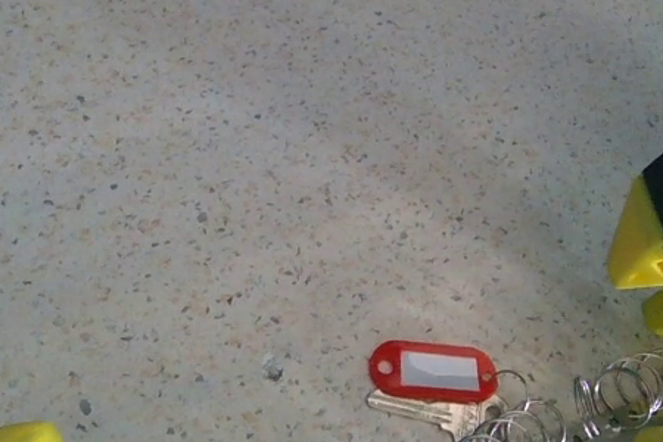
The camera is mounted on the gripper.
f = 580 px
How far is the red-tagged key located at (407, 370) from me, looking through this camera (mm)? 215 mm
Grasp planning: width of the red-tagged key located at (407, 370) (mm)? 21 mm
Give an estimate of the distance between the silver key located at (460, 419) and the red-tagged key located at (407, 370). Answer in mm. 26 mm
